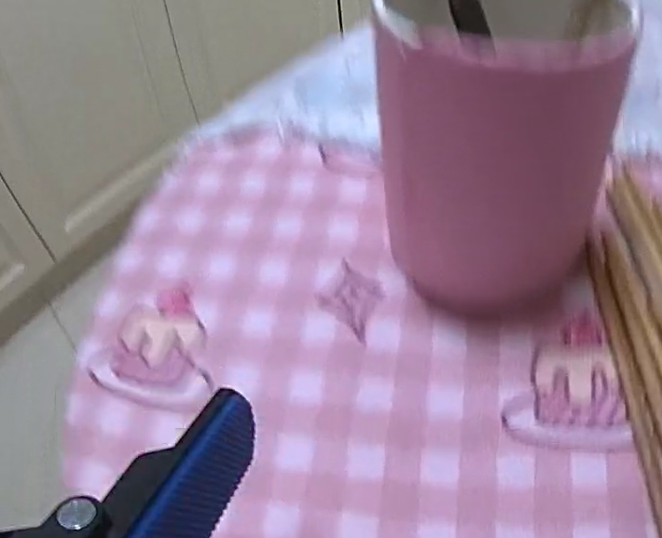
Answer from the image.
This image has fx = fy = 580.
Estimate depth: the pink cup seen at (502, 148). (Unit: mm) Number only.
146

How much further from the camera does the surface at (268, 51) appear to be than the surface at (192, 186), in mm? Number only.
965

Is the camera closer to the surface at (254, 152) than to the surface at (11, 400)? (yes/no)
yes

